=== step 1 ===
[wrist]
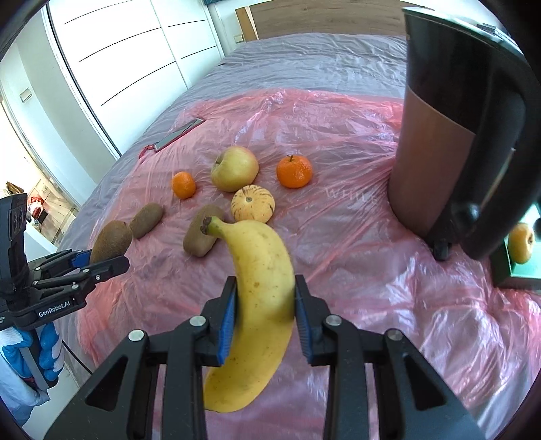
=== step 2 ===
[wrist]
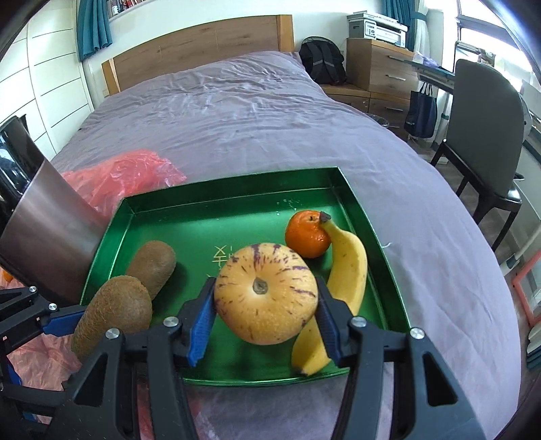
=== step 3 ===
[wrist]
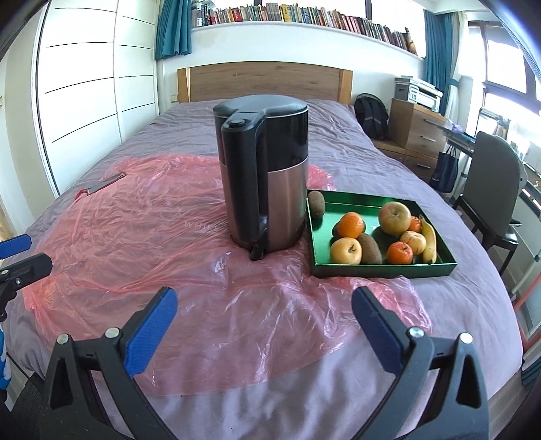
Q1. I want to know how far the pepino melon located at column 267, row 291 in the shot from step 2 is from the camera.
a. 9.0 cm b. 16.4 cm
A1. a.

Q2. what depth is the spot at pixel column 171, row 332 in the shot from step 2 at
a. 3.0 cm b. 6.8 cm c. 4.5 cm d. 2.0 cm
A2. b.

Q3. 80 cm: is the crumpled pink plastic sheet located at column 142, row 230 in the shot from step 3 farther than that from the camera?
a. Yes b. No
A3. b.

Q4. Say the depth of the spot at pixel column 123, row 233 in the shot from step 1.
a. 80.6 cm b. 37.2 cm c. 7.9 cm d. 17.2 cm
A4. d.

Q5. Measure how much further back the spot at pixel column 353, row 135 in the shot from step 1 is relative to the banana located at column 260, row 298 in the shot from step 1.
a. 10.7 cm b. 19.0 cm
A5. b.

